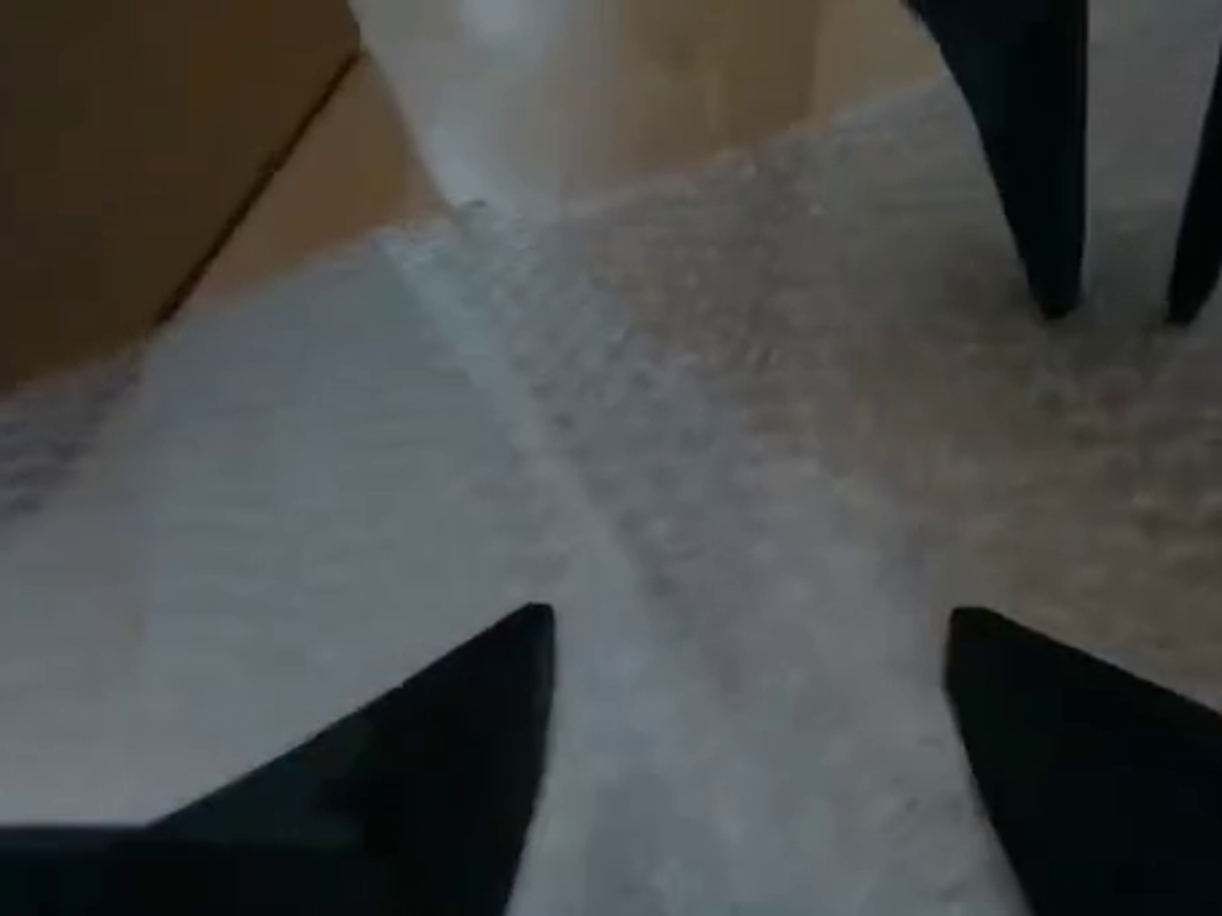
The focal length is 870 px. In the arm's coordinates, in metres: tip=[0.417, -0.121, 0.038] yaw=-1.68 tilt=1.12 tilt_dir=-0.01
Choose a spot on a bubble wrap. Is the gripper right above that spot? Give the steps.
Bubble wrap: at (705, 415)
Going straight down, the gripper lands at: (774, 747)
Offset right in the image: about -0.008 m
Offset up in the image: about 0.071 m
Image right, in the arm's axes = (cos(yaw), sin(yaw)) = (cos(-1.68), sin(-1.68)) = (-0.109, -0.994)
Image up, in the arm's axes = (-sin(yaw), cos(yaw)) = (0.994, -0.109)
Move = offset right * image right + offset up * image up = -0.008 * (-0.109, -0.994) + 0.071 * (0.994, -0.109) = (0.071, 0.000) m
Goal = tip + move = (0.417, -0.121) + (0.071, 0.000) = (0.488, -0.121) m
Length of the move = sqrt(0.071^2 + 0.000^2) = 0.071 m
Lined up (within 0.02 m)? 0.071 >= 0.02, so no
